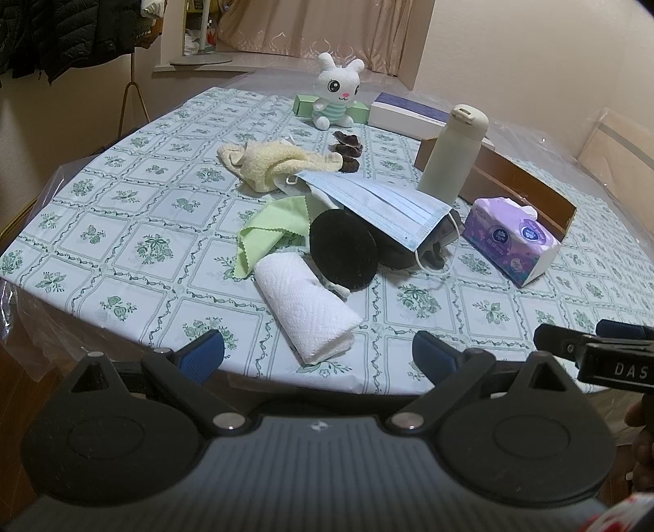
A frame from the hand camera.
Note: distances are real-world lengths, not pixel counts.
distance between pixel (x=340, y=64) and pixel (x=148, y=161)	192.8 centimeters
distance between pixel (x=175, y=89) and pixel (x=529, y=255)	182.4 centimeters
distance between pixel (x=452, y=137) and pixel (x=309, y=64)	162.5 centimeters
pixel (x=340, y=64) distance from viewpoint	186.4 centimeters
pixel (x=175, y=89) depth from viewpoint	142.0 centimeters
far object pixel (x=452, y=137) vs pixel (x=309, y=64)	pixel (x=309, y=64)
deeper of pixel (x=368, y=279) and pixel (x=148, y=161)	pixel (x=148, y=161)
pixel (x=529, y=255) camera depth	33.0 centimeters
